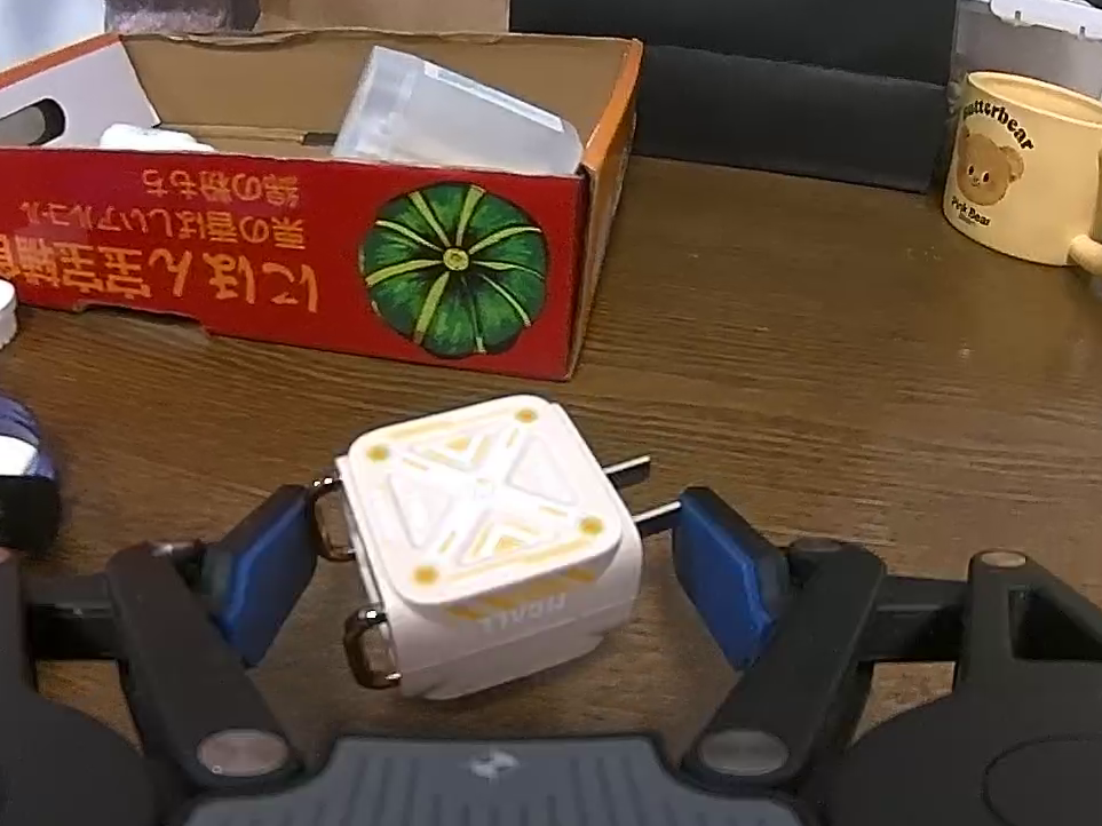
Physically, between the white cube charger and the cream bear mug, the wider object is the cream bear mug.
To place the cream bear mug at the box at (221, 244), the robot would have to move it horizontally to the left in the image.
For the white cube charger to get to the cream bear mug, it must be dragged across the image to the right.
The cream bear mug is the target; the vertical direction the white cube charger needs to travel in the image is up.
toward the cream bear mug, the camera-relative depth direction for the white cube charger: farther
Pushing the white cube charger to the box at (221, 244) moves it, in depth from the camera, farther
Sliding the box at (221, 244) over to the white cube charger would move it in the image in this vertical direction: down.
